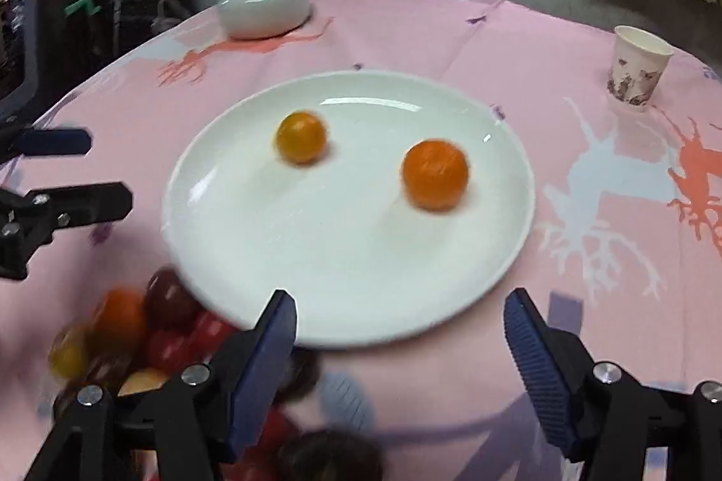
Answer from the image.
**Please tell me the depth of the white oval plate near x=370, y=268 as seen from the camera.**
236 millimetres

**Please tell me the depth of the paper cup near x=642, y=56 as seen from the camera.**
332 millimetres

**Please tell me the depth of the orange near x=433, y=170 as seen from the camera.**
249 millimetres

